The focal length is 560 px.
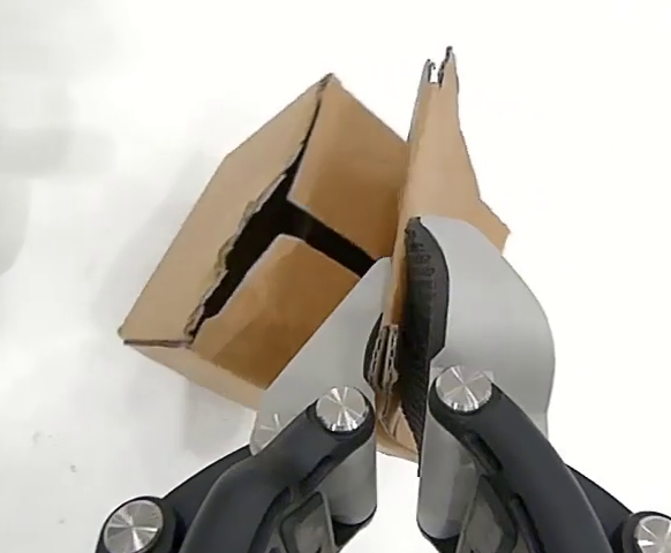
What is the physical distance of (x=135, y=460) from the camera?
214 millimetres

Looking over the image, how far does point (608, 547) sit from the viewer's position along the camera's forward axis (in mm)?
63

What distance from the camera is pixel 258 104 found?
0.253 m

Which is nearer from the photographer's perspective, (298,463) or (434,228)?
(298,463)

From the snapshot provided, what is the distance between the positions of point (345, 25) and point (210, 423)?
7.55 inches

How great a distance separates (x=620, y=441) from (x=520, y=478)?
21.5cm

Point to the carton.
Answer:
(247, 280)

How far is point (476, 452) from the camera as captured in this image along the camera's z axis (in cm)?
7.8

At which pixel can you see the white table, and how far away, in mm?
[631, 61], 307 mm

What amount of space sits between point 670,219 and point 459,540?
0.268 m

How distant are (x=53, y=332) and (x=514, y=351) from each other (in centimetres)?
18.1

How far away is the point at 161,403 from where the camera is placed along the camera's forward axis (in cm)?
21.9

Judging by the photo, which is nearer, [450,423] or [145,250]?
[450,423]

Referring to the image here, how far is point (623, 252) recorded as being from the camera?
27.4cm

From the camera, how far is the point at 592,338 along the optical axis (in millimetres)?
260

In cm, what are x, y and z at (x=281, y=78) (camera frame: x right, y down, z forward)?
(-2.7, -8.9, 25.8)

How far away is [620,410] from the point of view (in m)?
0.254

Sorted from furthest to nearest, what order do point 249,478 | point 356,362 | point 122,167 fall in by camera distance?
point 122,167 → point 356,362 → point 249,478

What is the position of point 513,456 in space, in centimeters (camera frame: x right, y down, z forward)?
(2.4, 2.6, 7.6)
